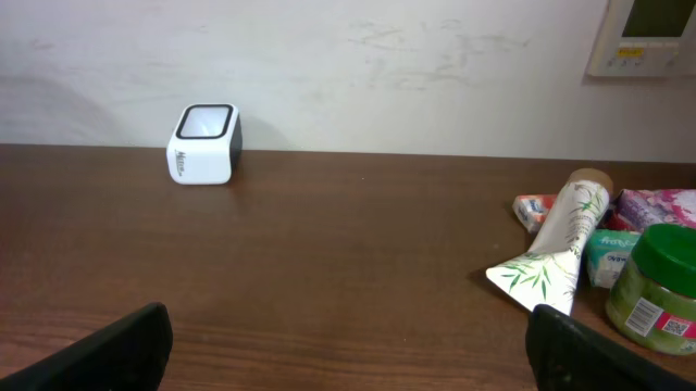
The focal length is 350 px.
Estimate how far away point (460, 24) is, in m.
0.531
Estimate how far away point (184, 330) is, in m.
0.298
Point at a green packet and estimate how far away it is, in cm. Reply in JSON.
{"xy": [610, 244], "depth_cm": 35.5}
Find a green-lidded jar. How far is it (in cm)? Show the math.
Pixel: (650, 304)
Edges: (650, 226), (650, 348)
Span in the image = 348 − 226 = 122 px
Real span ≈ 9.6 cm
Depth = focal length × real span / span in the image = 350 × 9.6 / 122 = 27.5 cm
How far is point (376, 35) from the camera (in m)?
0.545
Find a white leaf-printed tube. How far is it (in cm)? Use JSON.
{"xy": [535, 277], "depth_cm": 31.4}
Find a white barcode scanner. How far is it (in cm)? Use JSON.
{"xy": [203, 148], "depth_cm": 50.4}
